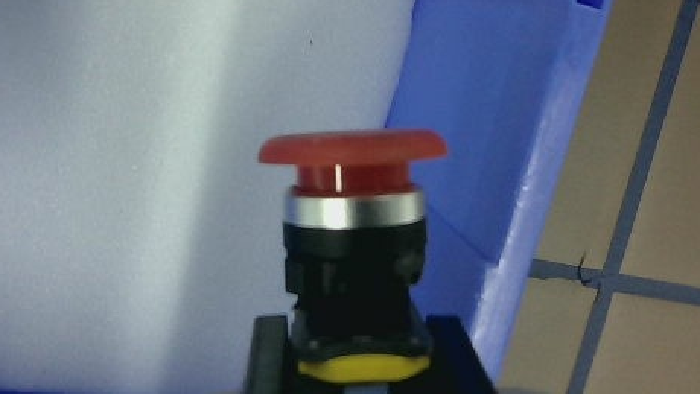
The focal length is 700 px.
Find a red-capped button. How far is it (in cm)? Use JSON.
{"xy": [340, 163], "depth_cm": 14.5}
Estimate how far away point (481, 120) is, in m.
0.235
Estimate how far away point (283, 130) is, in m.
0.303
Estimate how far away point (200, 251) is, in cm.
30.3
